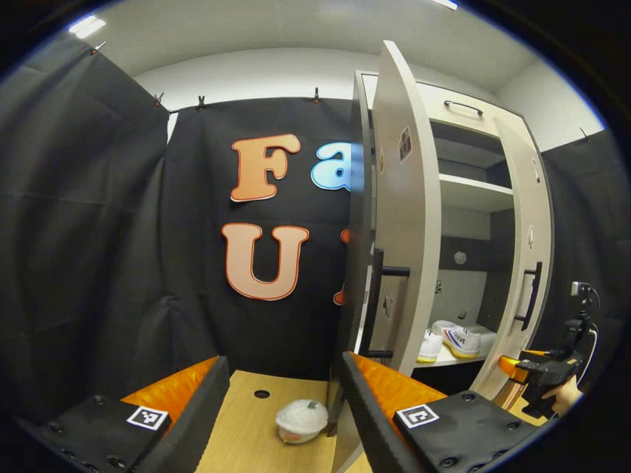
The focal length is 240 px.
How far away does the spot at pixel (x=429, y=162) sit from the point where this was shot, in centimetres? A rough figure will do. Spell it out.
eighteen centimetres

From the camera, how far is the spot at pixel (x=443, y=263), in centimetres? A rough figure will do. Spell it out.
seventy-one centimetres

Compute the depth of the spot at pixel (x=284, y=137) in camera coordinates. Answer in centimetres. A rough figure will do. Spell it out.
eighty-seven centimetres

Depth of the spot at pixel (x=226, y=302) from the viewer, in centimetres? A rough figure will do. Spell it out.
eighty-two centimetres

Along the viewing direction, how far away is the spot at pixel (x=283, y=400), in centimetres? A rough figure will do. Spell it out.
sixty-one centimetres

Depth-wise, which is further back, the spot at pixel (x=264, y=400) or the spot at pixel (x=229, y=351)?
the spot at pixel (x=229, y=351)

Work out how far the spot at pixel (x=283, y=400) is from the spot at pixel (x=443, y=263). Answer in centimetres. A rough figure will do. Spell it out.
seventy-five centimetres

